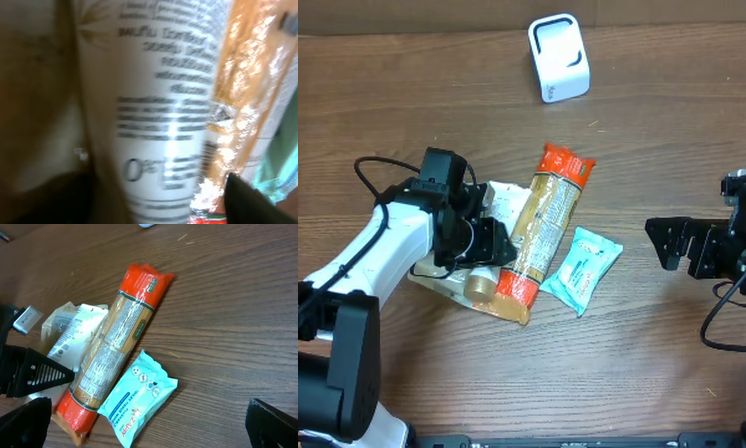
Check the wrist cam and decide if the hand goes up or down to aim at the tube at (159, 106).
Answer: up
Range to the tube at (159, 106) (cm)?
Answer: 5.7 centimetres
